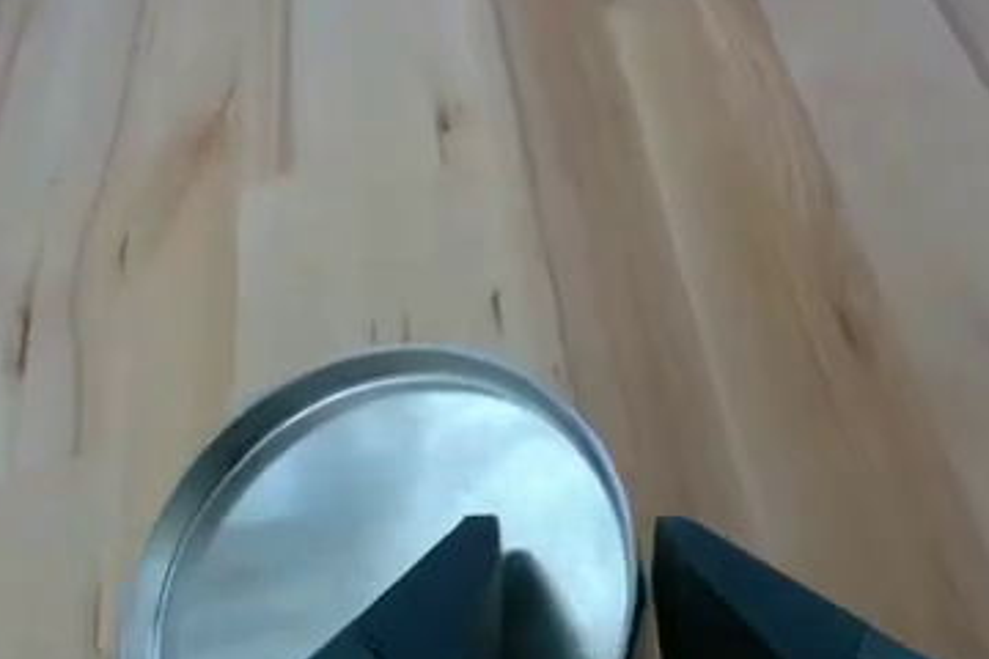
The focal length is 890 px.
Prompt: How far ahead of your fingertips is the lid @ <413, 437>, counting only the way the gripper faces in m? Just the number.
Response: 0.029

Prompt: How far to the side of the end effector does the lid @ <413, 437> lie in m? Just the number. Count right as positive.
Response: -0.022

